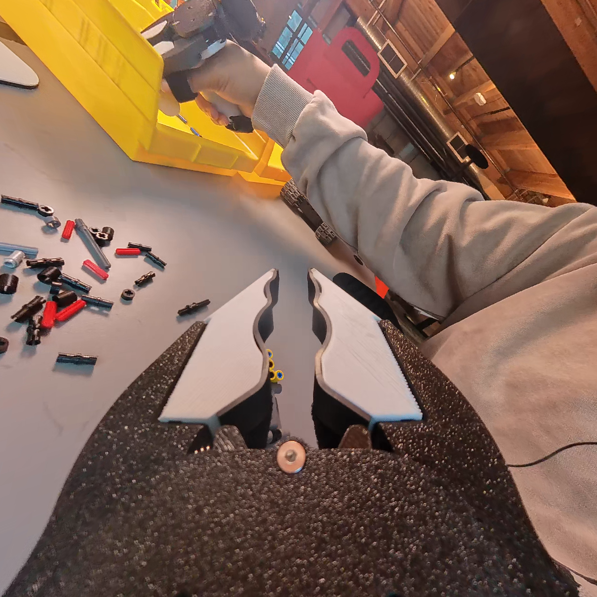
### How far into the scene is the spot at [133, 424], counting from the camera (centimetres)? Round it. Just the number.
6

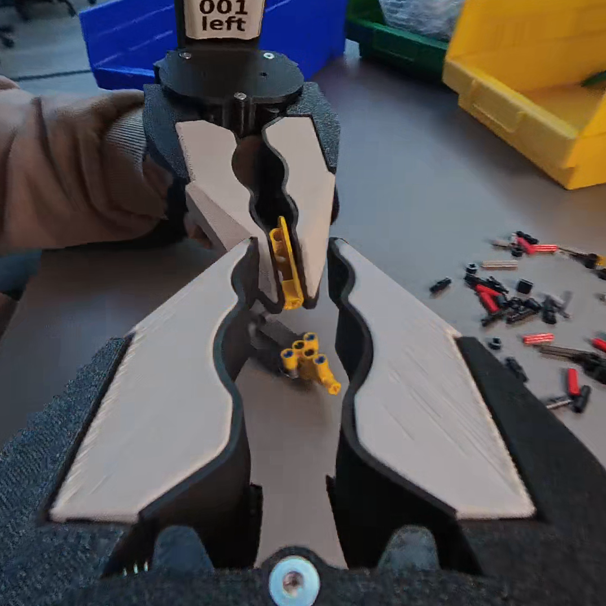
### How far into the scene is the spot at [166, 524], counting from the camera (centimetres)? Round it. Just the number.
6

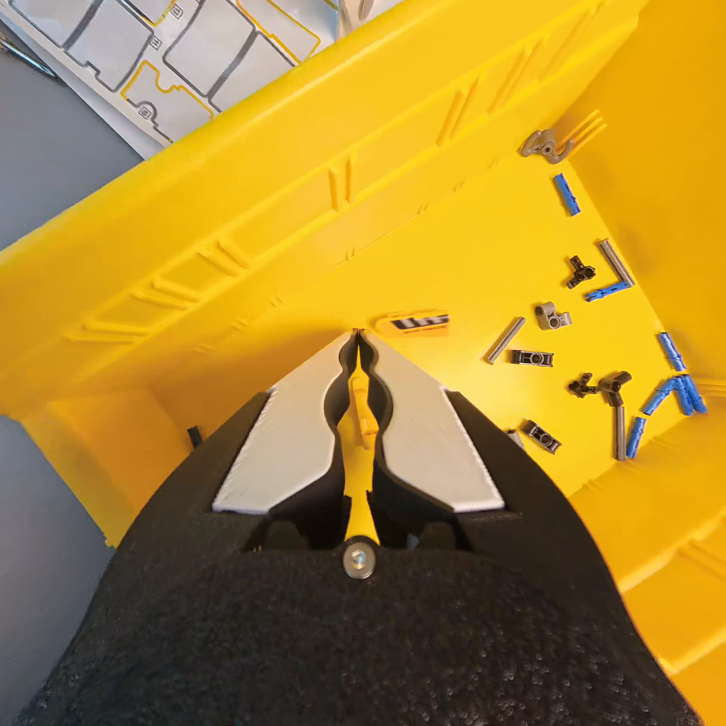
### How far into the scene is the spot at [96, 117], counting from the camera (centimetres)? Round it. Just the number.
16

